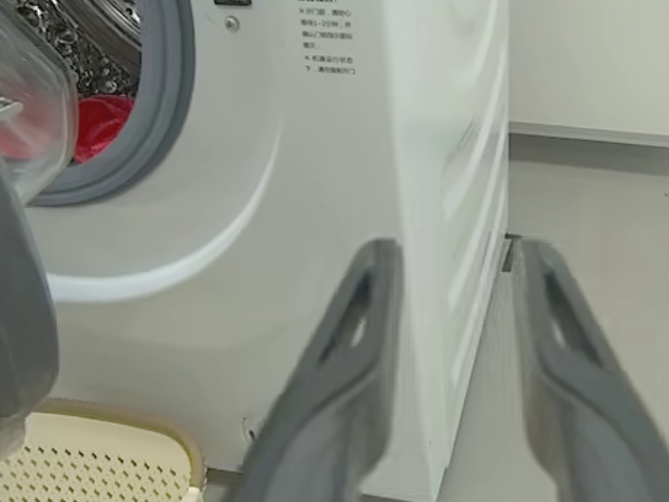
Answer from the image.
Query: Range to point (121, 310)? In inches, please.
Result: 21.7 in
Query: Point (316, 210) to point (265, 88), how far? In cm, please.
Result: 7.7 cm
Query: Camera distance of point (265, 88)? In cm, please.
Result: 40.6 cm
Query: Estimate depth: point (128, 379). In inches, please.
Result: 23.7 in
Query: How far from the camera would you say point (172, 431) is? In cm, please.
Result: 53.8 cm
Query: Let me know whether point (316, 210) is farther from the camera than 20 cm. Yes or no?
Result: yes
